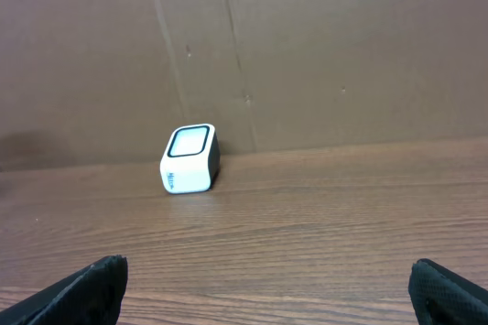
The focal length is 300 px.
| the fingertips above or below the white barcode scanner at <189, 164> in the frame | Below. |
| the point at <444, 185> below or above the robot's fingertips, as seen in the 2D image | Above. |
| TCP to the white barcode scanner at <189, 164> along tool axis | 0.389 meters. |
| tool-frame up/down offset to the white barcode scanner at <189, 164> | Down: 0.141 meters. |
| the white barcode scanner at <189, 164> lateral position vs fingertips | Left: 0.139 meters. |
